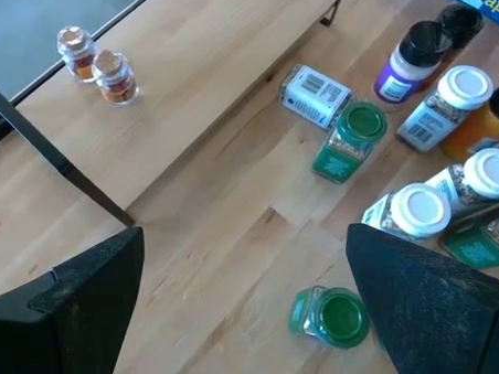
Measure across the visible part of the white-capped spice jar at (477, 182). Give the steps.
True span ≈ 4.5 cm
Endpoints: (467, 160), (489, 205)
Span in the image = √((489 − 467)² + (205 − 160)²) = 50 px
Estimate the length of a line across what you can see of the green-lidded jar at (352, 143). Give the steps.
True span ≈ 4.1 cm
Endpoints: (332, 131), (369, 153)
Span in the image = √((369 − 332)² + (153 − 131)²) = 43 px
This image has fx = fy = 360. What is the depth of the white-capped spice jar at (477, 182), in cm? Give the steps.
Distance = focal length × true span ÷ span in the image = 360 × 4.5 ÷ 50 = 32.4 cm
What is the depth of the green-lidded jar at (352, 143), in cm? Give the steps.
Distance = focal length × true span ÷ span in the image = 360 × 4.1 ÷ 43 = 34.3 cm
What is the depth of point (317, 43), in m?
0.507
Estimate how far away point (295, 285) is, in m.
0.390
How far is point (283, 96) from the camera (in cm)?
45.7
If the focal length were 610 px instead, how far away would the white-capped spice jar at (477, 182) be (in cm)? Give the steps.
Distance = focal length × true span ÷ span in the image = 610 × 4.5 ÷ 50 = 54.9 cm
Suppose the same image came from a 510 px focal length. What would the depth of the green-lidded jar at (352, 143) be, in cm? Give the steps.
Distance = focal length × true span ÷ span in the image = 510 × 4.1 ÷ 43 = 48.6 cm
